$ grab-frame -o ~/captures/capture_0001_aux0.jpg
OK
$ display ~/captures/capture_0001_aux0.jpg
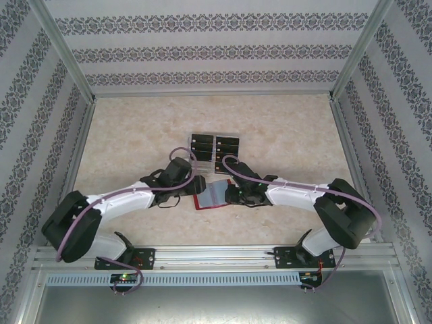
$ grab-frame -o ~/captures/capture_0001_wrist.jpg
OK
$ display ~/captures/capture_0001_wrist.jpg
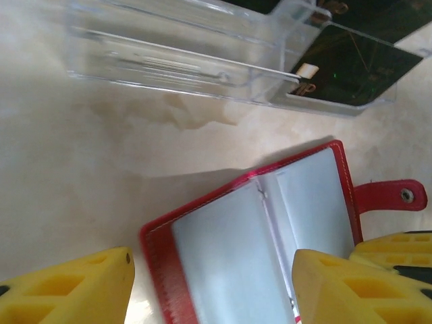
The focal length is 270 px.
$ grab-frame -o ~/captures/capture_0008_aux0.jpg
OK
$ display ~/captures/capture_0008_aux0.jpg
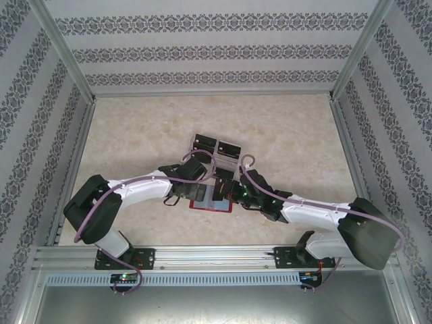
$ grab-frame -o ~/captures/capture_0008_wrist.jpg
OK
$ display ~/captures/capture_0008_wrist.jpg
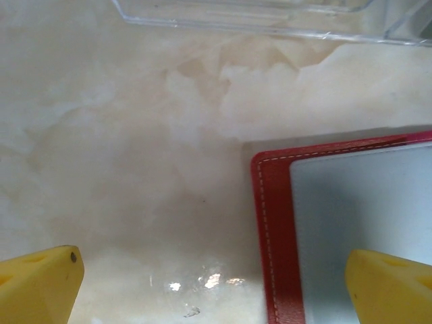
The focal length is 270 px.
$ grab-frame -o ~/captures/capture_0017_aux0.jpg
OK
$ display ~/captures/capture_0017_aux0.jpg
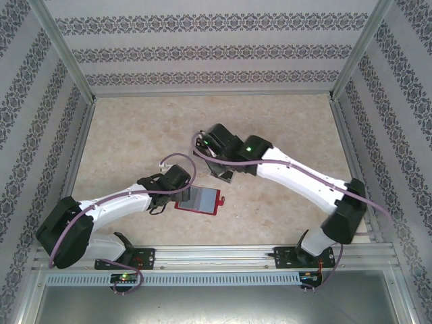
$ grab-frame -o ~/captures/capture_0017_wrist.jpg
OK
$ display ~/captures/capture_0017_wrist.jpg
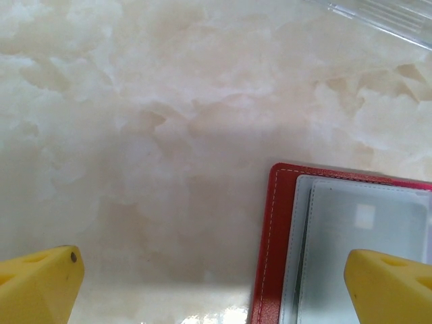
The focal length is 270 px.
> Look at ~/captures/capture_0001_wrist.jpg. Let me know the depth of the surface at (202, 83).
15.1 cm
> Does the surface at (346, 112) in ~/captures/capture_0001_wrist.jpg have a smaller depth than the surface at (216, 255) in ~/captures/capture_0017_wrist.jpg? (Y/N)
N
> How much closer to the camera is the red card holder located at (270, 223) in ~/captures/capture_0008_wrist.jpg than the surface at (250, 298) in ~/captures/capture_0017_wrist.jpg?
2.4 cm
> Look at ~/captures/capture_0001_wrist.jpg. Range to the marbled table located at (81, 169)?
12.3 cm
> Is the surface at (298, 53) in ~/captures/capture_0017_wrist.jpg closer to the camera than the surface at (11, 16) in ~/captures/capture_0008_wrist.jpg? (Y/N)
N
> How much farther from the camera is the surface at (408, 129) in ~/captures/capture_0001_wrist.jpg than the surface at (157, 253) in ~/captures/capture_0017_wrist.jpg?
10.5 cm
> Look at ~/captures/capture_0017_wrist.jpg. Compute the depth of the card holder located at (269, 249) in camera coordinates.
13.0 cm
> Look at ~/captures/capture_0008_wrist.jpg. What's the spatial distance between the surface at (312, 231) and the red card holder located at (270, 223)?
1.6 cm
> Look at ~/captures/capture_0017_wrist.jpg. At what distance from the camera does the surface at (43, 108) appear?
14.2 cm
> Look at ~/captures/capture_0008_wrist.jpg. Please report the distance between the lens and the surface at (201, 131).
10.6 cm
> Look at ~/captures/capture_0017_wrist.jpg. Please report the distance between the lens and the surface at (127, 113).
14.0 cm
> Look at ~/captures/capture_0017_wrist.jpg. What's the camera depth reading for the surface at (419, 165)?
13.1 cm
